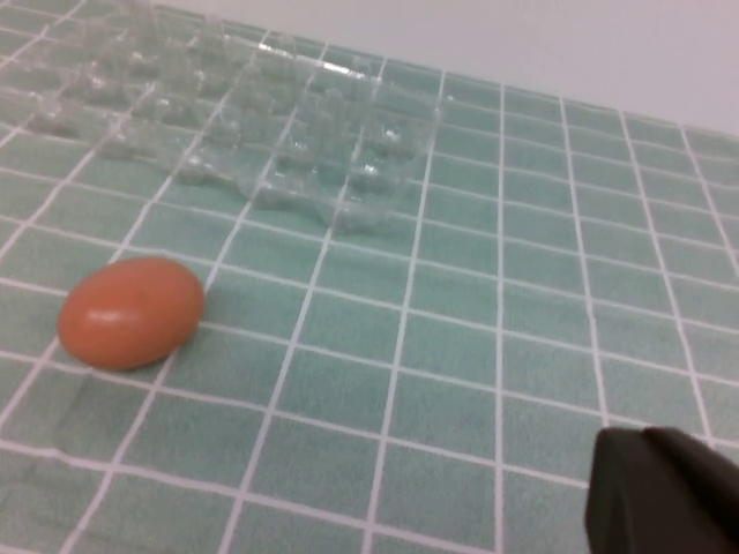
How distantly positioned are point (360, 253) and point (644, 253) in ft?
0.574

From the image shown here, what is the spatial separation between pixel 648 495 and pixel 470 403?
214 mm

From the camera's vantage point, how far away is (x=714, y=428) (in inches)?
12.63

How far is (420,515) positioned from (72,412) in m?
0.137

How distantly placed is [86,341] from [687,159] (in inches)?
17.46

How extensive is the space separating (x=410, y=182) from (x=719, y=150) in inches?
10.63

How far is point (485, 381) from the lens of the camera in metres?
0.315

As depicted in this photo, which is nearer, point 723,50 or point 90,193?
point 90,193

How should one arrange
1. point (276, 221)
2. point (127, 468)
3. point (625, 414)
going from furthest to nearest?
point (276, 221) → point (625, 414) → point (127, 468)

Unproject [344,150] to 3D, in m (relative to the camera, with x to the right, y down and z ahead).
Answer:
(-0.010, -0.088, 0.454)

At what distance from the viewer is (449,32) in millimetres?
569

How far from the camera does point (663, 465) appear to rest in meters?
0.099

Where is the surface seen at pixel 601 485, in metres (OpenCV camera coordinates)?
(0.038, 0.031, 0.110)

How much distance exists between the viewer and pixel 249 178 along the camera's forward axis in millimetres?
409

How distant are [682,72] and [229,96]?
354 mm

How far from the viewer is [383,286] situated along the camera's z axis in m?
0.351

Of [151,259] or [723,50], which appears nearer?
[151,259]

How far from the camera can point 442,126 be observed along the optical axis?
1.634ft

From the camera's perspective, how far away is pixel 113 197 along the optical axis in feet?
1.223

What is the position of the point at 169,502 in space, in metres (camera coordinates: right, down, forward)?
(-0.067, 0.077, 0.246)

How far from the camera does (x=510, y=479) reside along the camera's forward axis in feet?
0.916

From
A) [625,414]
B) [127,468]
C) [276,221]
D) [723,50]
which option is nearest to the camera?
[127,468]

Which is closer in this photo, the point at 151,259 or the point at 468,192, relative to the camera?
the point at 151,259
